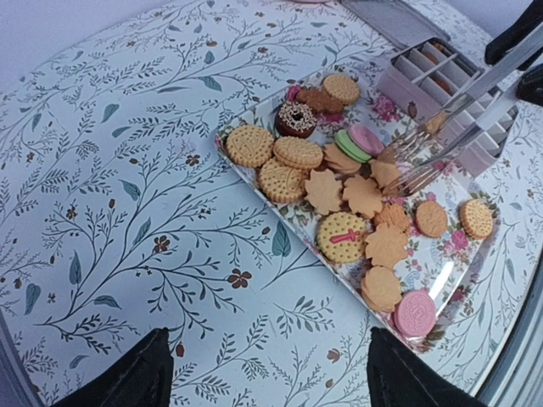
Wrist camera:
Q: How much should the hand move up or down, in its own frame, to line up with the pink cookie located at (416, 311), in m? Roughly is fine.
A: The up/down move of the end effector in its own frame that lines it up with the pink cookie located at (416, 311) is 0.10 meters down.
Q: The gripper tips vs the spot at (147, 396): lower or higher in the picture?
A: The gripper tips are higher in the picture.
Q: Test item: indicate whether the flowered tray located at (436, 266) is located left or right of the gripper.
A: My answer: right.
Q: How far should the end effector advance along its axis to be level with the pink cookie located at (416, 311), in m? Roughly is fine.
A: 0.10 meters from the fingertips.
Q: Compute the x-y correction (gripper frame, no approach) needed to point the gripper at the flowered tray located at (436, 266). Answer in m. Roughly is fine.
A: Move 0.17 meters to the right and 0.08 meters down.
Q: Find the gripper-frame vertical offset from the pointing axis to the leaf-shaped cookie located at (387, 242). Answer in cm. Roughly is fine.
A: Move 5 centimeters down.
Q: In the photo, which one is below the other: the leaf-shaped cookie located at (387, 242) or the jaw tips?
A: In the photo, the jaw tips are below the leaf-shaped cookie located at (387, 242).
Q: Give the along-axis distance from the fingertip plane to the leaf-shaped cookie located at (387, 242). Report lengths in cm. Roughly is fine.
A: Around 14 centimeters to go.
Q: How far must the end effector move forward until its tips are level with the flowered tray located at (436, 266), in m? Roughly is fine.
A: Still 0.14 meters.
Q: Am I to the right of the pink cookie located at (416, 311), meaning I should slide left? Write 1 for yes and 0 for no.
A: 0
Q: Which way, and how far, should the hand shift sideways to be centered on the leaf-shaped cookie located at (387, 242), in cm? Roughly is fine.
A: Close to 10 centimeters to the right.
